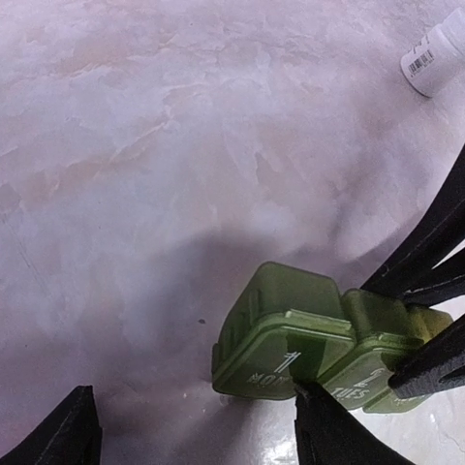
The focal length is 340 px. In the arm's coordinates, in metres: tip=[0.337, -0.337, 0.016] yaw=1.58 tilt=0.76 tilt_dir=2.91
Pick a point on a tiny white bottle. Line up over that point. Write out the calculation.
Tiny white bottle: at (457, 41)
Spot straight below the gripper: (190, 396)
Offset right in the picture ≈ 0.142 m
Offset up in the picture ≈ 0.156 m
Picture right, in the arm's axes = (cos(yaw), sin(yaw)) = (cos(1.58), sin(1.58)) = (-0.009, 1.000)
Picture up, in the arm's axes = (-sin(yaw), cos(yaw)) = (-1.000, -0.009)
Move = offset right * picture right + offset up * picture up = 0.142 * (-0.009, 1.000) + 0.156 * (-1.000, -0.009) = (-0.157, 0.141) m
Goal = tip + move = (0.337, -0.337) + (-0.157, 0.141) = (0.180, -0.196) m
Distance to move = sqrt((-0.157)^2 + 0.141^2) = 0.211 m
Already lined up (within 0.02 m)? 0.211 >= 0.02, so no
